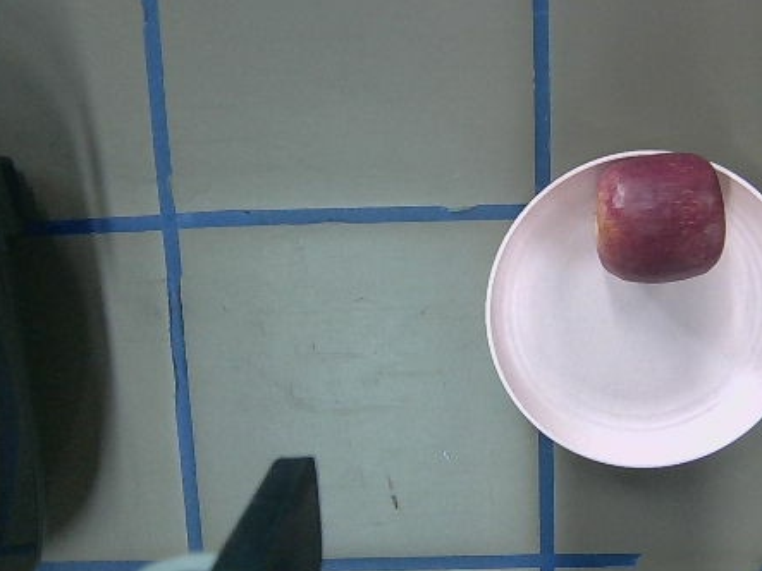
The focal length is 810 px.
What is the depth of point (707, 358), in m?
0.518
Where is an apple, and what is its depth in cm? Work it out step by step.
Pixel: (661, 200)
Edges: (661, 153), (661, 282)
Size in pixels = 282 - 153 = 129 px
Actual size ≈ 7.2 cm
Distance from the camera = focal length * actual size / size in pixels = 810 * 7.2 / 129 = 45.2 cm
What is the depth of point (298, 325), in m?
0.524
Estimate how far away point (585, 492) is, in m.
0.540
